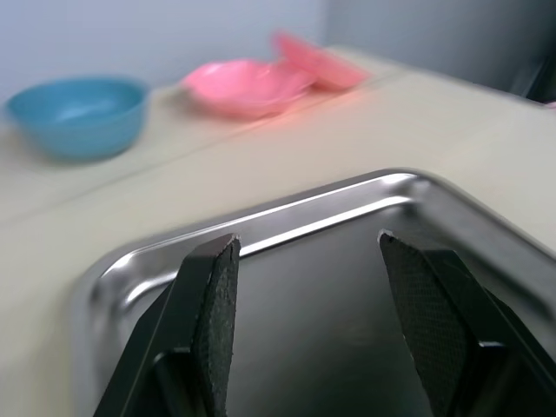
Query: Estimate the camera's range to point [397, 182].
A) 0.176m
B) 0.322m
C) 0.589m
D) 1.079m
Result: B
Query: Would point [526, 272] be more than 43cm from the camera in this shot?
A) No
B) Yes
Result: A
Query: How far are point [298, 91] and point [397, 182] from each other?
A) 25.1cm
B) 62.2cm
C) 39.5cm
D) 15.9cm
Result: A
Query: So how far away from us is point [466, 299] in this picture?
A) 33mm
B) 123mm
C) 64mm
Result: C
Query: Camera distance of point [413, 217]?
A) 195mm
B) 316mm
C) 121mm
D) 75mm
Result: B
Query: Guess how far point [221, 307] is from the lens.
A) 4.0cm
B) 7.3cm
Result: B
